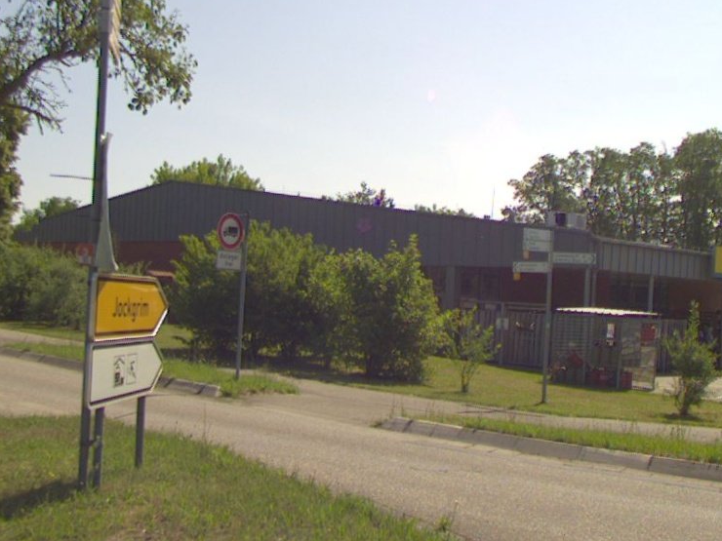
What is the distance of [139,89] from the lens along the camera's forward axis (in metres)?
7.69

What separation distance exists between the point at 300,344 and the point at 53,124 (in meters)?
16.9

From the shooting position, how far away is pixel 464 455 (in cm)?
1012

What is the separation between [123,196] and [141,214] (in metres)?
2.18

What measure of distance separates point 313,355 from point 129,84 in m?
16.0

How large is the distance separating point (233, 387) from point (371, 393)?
3.12 m

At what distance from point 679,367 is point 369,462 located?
37.3 feet

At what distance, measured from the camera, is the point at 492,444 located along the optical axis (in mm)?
11234

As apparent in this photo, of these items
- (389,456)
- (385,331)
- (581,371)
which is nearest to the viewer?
(389,456)

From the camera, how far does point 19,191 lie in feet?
150

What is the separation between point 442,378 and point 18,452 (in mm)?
16300

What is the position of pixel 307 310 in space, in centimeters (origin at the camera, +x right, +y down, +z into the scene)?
(-132, 95, 2365)

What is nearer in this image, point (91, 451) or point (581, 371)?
point (91, 451)

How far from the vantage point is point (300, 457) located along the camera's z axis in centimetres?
899

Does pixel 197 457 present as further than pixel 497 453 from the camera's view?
No

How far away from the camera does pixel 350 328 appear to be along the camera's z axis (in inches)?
869

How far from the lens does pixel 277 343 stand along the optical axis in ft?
81.2

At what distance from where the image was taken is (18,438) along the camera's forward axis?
7.79m

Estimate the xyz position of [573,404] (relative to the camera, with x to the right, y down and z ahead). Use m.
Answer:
(4.01, 2.44, 18.53)

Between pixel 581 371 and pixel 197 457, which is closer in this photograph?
pixel 197 457

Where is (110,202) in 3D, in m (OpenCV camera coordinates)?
(-14.12, -3.66, 53.97)

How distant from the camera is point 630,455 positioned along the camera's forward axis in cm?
1062

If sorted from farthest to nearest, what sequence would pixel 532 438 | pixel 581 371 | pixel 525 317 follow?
pixel 525 317 → pixel 581 371 → pixel 532 438
